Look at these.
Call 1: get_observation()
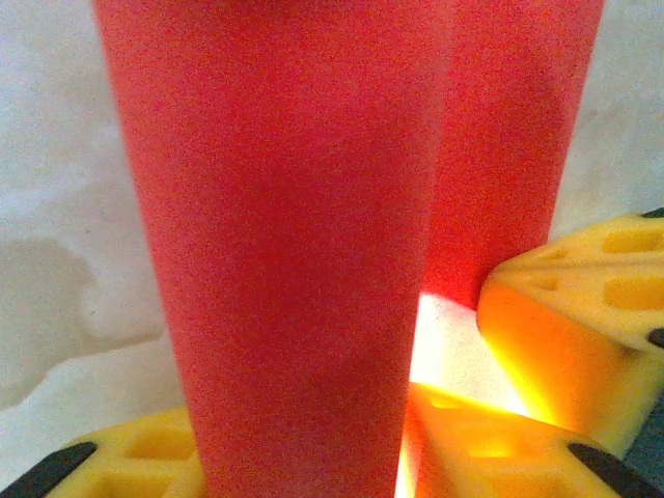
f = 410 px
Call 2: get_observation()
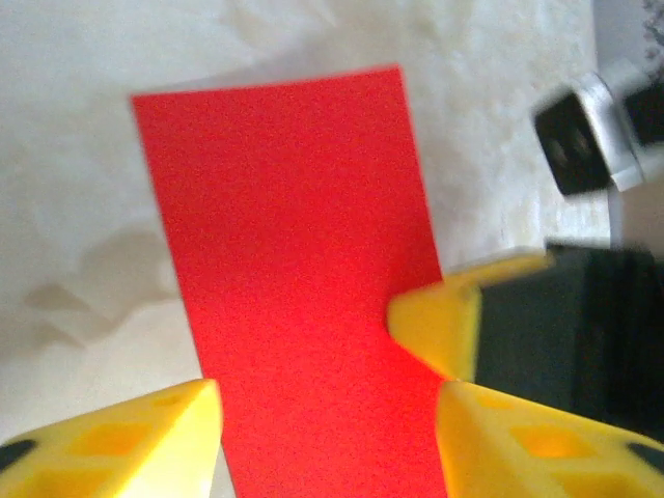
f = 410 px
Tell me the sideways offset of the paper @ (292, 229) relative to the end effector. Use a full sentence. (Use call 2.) The left/right gap between the gripper fingers and the paper @ (292, 229) measures 1.4 centimetres to the left.
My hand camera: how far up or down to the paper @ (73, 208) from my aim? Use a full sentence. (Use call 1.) In the eye-in-hand camera, the up/down gap between the gripper's aim and the paper @ (73, 208) is 5.2 centimetres up.
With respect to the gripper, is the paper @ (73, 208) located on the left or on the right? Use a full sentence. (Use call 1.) Measured against the claw, the paper @ (73, 208) lies left.
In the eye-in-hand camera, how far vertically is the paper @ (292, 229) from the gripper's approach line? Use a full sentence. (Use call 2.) To bring the jaws onto the paper @ (292, 229) vertically in the wrist view, the gripper should travel 1.2 centimetres up.
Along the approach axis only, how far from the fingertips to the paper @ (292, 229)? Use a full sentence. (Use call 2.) Ignoring sideways offset, the paper @ (292, 229) is ahead of the fingertips along the tool axis by 7.2 centimetres.
